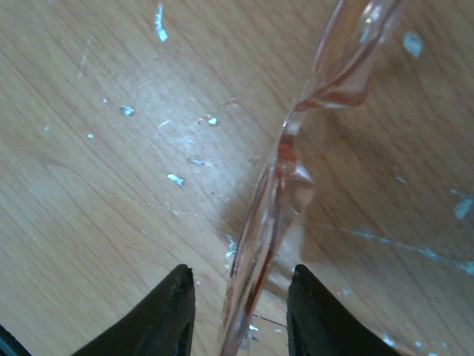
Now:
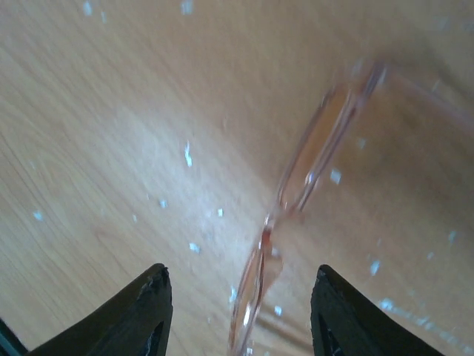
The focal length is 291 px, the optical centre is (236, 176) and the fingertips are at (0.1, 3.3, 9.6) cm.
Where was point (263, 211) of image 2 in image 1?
[278, 111]
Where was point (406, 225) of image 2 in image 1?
out of view
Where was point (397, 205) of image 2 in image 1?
out of view
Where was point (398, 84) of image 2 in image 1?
out of view
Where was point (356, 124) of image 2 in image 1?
out of view
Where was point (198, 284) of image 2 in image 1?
[181, 233]
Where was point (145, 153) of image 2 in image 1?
[96, 24]
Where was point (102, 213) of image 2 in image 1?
[47, 130]
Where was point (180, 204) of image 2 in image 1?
[151, 109]
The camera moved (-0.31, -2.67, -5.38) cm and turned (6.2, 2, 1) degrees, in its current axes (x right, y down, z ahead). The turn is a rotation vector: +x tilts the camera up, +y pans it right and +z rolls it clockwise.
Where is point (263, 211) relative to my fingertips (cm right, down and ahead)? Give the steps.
Match in image 1: (278, 111)
Lens distortion: small
With the camera's turn undone = (278, 111) rotated by (-6.2, -2, -1) degrees = (266, 143)
Shift in y = 143 - 211 = -68 px
Pixels from centre = 143 - 176 = -33 px
Depth = (focal length * move down - pixels from centre * move ahead) / shift = (291 * (-2.67) - (-33) * (-5.38)) / (-68) = (-776.97 - 177.54) / (-68) = -954.51 / (-68) = 14.0 cm
Right of the camera = (x - centre x) * depth / focal length = (263 - 236) * 14.0 / 291 = 1.3 cm
Down from the camera = (y - centre y) * depth / focal length = (211 - 176) * 14.0 / 291 = 1.7 cm
Offset = (right, down, depth) - fingertips = (1.3, 1.7, 14.0) - (0.1, 3.3, 9.6) = (1.2, -1.6, 4.4) cm
Would the fingertips close on that exact spot? no
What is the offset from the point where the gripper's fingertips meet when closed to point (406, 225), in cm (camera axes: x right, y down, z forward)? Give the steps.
Match in image 1: out of view, so can't triangulate
Depth: about 13.0 cm
Right of the camera = (x - centre x) * depth / focal length = (406 - 236) * 13.0 / 291 = 7.6 cm
Down from the camera = (y - centre y) * depth / focal length = (225 - 176) * 13.0 / 291 = 2.2 cm
Offset = (right, down, depth) - fingertips = (7.6, 2.2, 13.0) - (0.1, 3.3, 9.6) = (7.5, -1.1, 3.4) cm
Would the fingertips close on that exact spot? no
